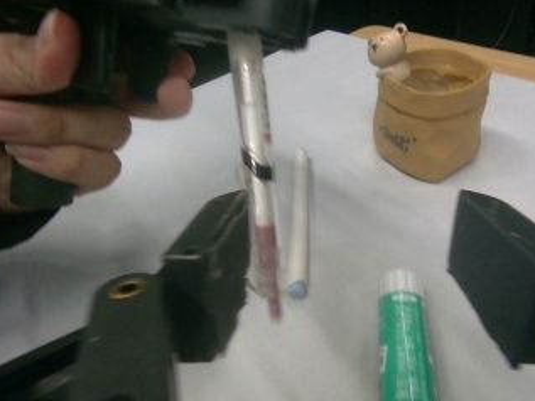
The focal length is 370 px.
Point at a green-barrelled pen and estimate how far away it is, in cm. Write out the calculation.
Location: (404, 332)
Opposite edges: (380, 336), (427, 334)
Size in the image = sqrt((427 - 380)**2 + (336 - 334)**2) = 47 px
Physical size ~ 2.2 cm
Depth = focal length * physical size / size in the image = 370 * 2.2 / 47 = 17.3 cm
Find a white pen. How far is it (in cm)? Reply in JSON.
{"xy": [297, 224], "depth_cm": 25.8}
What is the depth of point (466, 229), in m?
0.092
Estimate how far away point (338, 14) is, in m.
0.783
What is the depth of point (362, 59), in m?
0.474
